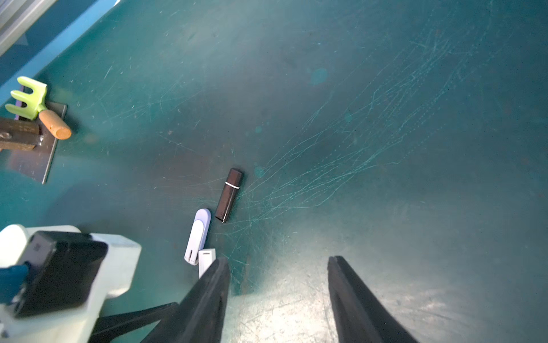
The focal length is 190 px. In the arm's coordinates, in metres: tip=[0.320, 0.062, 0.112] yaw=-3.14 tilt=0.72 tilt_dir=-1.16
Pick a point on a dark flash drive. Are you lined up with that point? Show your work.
Dark flash drive: pixel (233, 182)
Where the gripper would land, going straight down: (308, 237)
Gap right in the picture ~ -0.084 m
Gap up in the picture ~ 0.052 m
Picture right, in the arm's axes = (cos(yaw), sin(yaw)) = (cos(-3.14), sin(-3.14)) = (-1.000, -0.002)
Picture up, in the arm's axes = (-sin(yaw), cos(yaw)) = (0.002, -1.000)
Move = gap right * picture right + gap up * picture up = -0.084 * (-1.000, -0.002) + 0.052 * (0.002, -1.000) = (0.084, -0.052) m
Goal = tip + move = (0.320, 0.062) + (0.084, -0.052) = (0.404, 0.010) m
Distance to move = sqrt(0.084**2 + (-0.052)**2) = 0.099 m
Lined up (within 0.02 m)? 0.099 >= 0.02, so no
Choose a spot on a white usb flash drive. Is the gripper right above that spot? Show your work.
White usb flash drive: pixel (198, 232)
Where the gripper would land, going straight down: (308, 237)
Gap right in the picture ~ -0.128 m
Gap up in the picture ~ -0.002 m
Picture right, in the arm's axes = (cos(yaw), sin(yaw)) = (cos(-3.14), sin(-3.14)) = (-1.000, -0.002)
Picture up, in the arm's axes = (-sin(yaw), cos(yaw)) = (0.002, -1.000)
Move = gap right * picture right + gap up * picture up = -0.128 * (-1.000, -0.002) + (-0.002) * (0.002, -1.000) = (0.128, 0.002) m
Goal = tip + move = (0.320, 0.062) + (0.128, 0.002) = (0.448, 0.064) m
Distance to move = sqrt(0.128**2 + 0.002**2) = 0.128 m
Lined up (within 0.02 m)? 0.128 >= 0.02, so no
